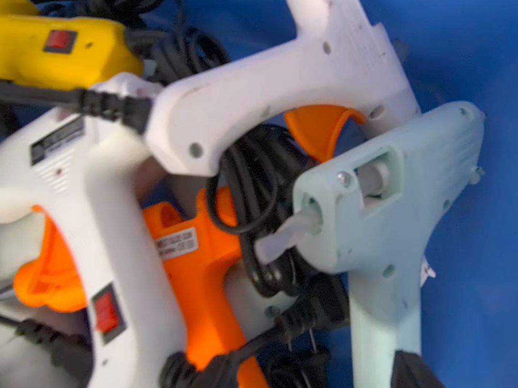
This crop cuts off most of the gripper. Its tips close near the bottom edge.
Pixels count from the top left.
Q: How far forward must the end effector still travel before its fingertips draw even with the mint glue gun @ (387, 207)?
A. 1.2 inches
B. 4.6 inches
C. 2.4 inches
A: A.
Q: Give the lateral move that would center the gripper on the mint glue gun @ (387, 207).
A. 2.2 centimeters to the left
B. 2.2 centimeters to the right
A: B.
